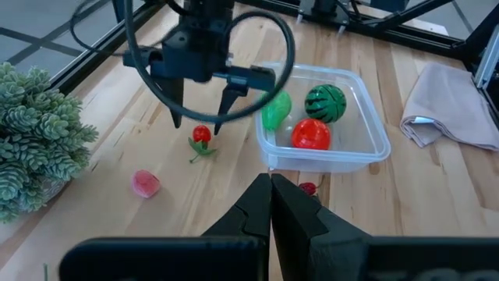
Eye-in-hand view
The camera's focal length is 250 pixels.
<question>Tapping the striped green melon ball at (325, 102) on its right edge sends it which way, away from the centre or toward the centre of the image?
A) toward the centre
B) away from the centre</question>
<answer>A</answer>
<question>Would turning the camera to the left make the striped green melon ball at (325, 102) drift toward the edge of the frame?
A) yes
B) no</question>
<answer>A</answer>
